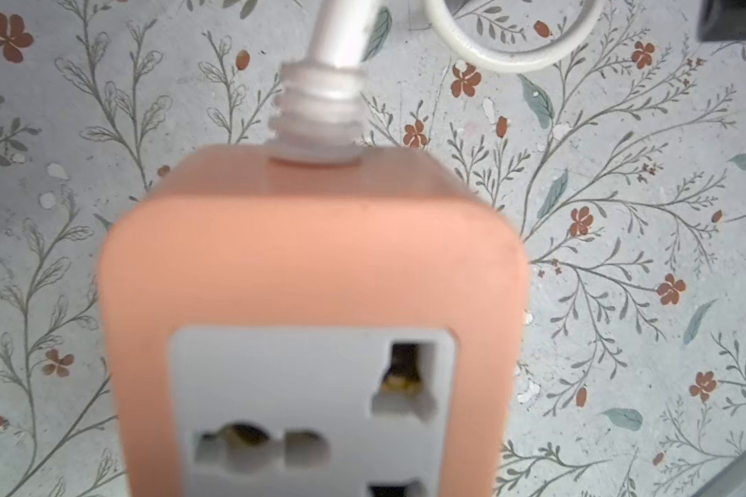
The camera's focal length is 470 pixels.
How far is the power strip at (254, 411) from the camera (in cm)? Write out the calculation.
True size ~ 4.8 cm
Edge pixels: (117, 411), (508, 411)
Apparent size = 508 - 117 = 391 px
Depth = focal length * true size / apparent size = 470 * 4.8 / 391 = 5.8 cm
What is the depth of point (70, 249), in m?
0.19
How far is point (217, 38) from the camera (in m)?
0.19
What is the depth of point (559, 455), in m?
0.25
